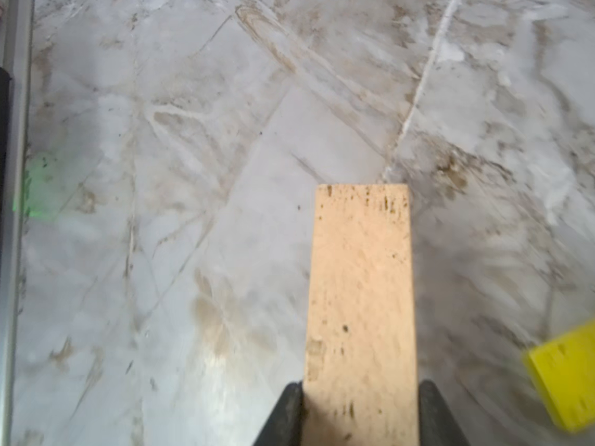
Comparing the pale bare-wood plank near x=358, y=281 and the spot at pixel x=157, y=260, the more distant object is the spot at pixel x=157, y=260.
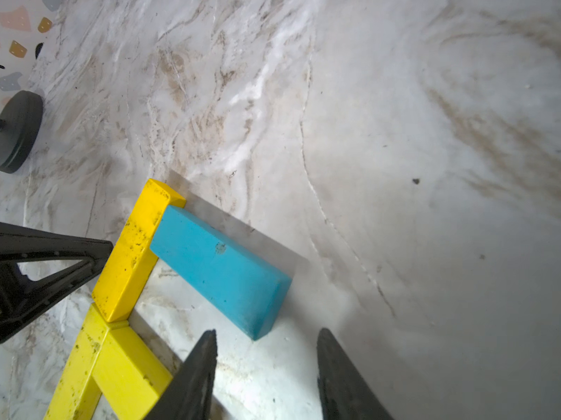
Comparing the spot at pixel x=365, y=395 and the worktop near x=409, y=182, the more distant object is the worktop near x=409, y=182.
